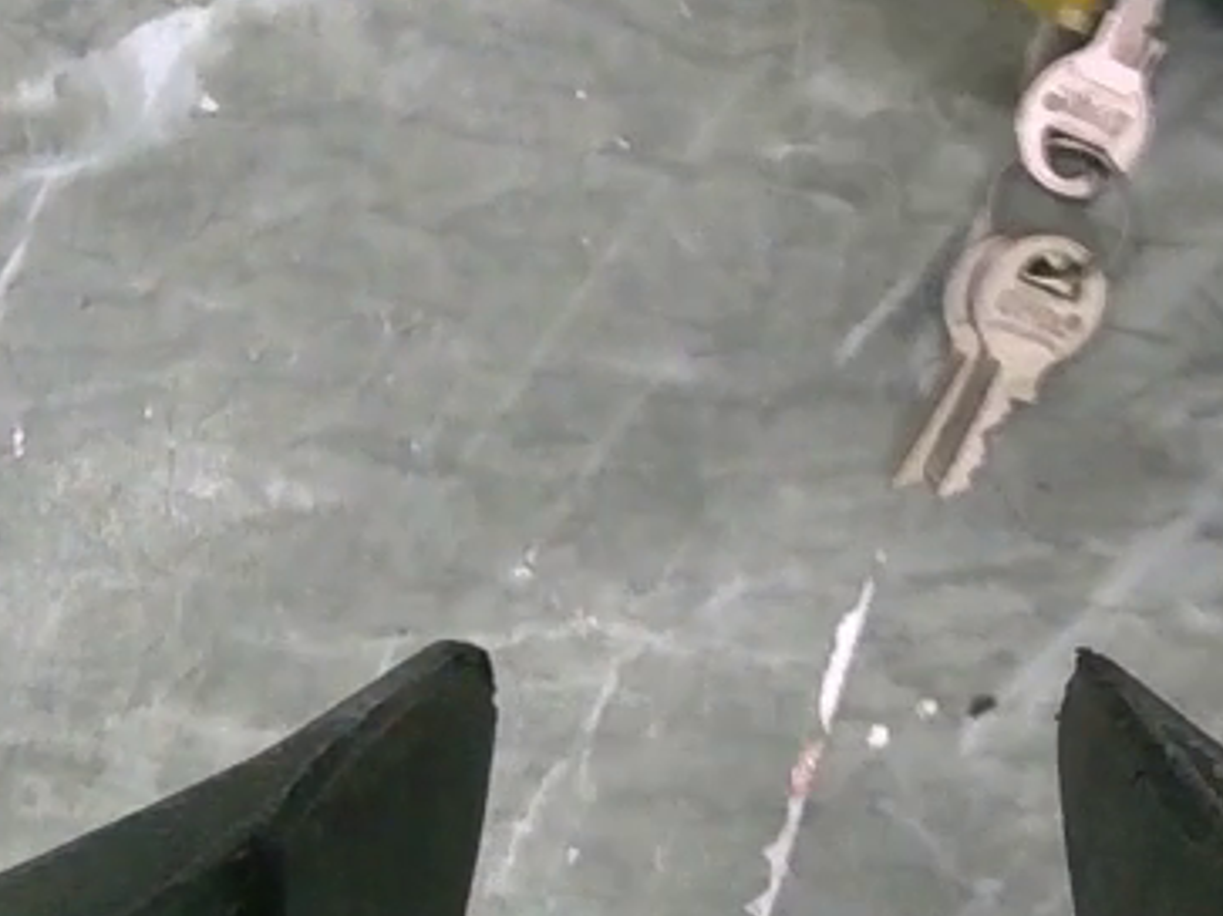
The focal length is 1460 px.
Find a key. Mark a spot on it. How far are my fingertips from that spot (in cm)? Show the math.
Where the fingertips would meet: at (775, 675), depth ≈ 14.9 cm
Key: at (1083, 109), depth ≈ 19.3 cm
Ahead = object depth - fingertip depth = 19.3 - 14.9 = 4.4 cm
Right of the fingertips ≈ 3.9 cm
Down from the fingertips ≈ -7.0 cm
Distance = sqrt(ahead^2 + right^2 + down^2) = sqrt(4.4^2 + 3.9^2 + (-7.0)^2) = 9.1 cm
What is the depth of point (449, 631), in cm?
21.9
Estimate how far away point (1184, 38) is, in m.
0.194
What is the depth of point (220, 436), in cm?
21.0
